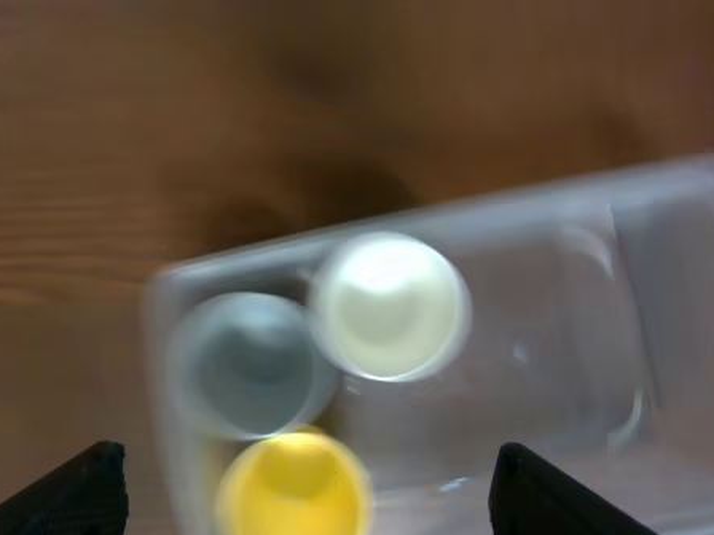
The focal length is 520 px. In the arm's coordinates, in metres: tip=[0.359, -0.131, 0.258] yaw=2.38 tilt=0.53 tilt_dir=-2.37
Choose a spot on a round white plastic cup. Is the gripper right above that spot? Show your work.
Round white plastic cup: pixel (389, 295)
Where the gripper would land: (291, 371)
Gap right in the picture ≈ 0.053 m
Gap up in the picture ≈ 0.043 m
Picture right, in the arm's axes = (cos(yaw), sin(yaw)) = (cos(2.38), sin(2.38)) = (-0.724, 0.690)
Picture up, in the arm's axes = (-sin(yaw), cos(yaw)) = (-0.690, -0.724)
Move = gap right · picture right + gap up · picture up = 0.053 · (-0.724, 0.690) + 0.043 · (-0.690, -0.724) = (-0.068, 0.005) m
Target = tip + move = (0.359, -0.131) + (-0.068, 0.005) = (0.291, -0.126) m
Length of the move = √((-0.068)² + 0.005²) = 0.068 m
Lined up (within 0.02 m)? 0.068 ≥ 0.02, so no
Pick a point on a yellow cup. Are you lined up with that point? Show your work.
Yellow cup: pixel (294, 491)
Where the gripper would land: (291, 371)
Gap right in the picture ≈ 0.002 m
Gap up in the picture ≈ -0.071 m
Picture right, in the arm's axes = (cos(yaw), sin(yaw)) = (cos(2.38), sin(2.38)) = (-0.724, 0.690)
Picture up, in the arm's axes = (-sin(yaw), cos(yaw)) = (-0.690, -0.724)
Move = gap right · picture right + gap up · picture up = 0.002 · (-0.724, 0.690) + (-0.071) · (-0.690, -0.724) = (0.048, 0.053) m
Target = tip + move = (0.359, -0.131) + (0.048, 0.053) = (0.407, -0.078) m
Length of the move = √(0.048² + 0.053²) = 0.072 m
Lined up (within 0.02 m)? 0.072 ≥ 0.02, so no
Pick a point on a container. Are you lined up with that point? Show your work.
Container: pixel (627, 365)
Where the gripper would land: (291, 371)
Gap right in the picture ≈ 0.241 m
Gap up in the picture ≈ -0.001 m
Picture right, in the arm's axes = (cos(yaw), sin(yaw)) = (cos(2.38), sin(2.38)) = (-0.724, 0.690)
Picture up, in the arm's axes = (-sin(yaw), cos(yaw)) = (-0.690, -0.724)
Move = gap right · picture right + gap up · picture up = 0.241 · (-0.724, 0.690) + (-0.001) · (-0.690, -0.724) = (-0.174, 0.167) m
Target = tip + move = (0.359, -0.131) + (-0.174, 0.167) = (0.185, 0.036) m
Length of the move = √((-0.174)² + 0.167²) = 0.241 m
Lined up (within 0.02 m)? 0.241 ≥ 0.02, so no
